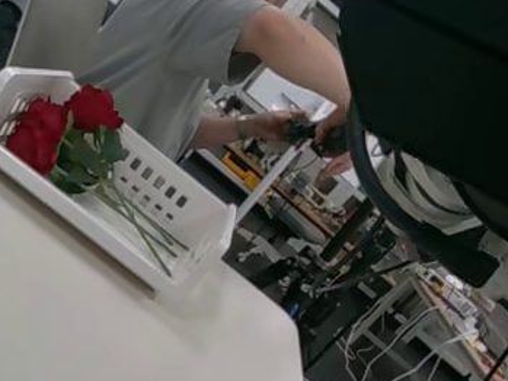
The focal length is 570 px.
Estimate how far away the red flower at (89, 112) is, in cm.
86.2
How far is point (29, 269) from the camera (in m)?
0.621
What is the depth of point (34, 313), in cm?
56.2
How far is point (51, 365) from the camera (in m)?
0.518
